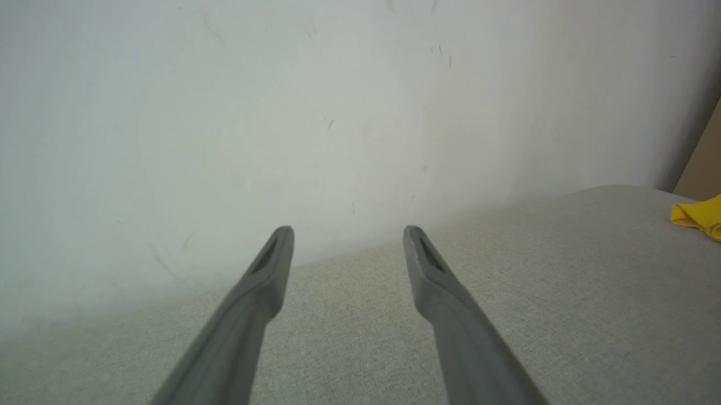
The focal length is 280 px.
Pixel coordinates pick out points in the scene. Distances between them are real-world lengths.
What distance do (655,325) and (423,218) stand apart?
12.36 inches

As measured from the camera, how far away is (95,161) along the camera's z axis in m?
0.277

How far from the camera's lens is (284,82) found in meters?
0.315

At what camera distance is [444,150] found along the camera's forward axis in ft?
1.461

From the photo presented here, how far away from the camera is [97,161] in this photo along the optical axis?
10.93 inches

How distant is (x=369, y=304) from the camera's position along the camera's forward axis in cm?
24.1

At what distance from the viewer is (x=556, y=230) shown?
336 millimetres

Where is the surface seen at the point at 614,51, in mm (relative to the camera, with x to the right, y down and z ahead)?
(485, -290, 508)

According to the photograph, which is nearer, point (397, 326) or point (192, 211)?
point (397, 326)

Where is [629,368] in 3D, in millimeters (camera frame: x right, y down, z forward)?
(167, 104, 169)

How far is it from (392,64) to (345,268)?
0.260 m

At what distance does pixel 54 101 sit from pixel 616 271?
548 millimetres

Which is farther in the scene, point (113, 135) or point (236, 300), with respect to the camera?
point (113, 135)

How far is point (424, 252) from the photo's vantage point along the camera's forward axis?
8.8cm

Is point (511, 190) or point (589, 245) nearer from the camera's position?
point (589, 245)

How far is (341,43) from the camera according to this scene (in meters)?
0.322

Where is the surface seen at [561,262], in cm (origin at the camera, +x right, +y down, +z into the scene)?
(19.7, 5.9, 27.5)

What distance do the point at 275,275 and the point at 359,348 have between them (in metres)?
0.146

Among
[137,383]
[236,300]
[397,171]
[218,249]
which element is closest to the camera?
[236,300]

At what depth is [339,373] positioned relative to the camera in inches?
7.19

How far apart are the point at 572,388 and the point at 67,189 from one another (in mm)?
459

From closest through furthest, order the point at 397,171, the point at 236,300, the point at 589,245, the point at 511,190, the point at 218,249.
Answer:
the point at 236,300 → the point at 589,245 → the point at 218,249 → the point at 397,171 → the point at 511,190

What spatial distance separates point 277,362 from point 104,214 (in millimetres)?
266
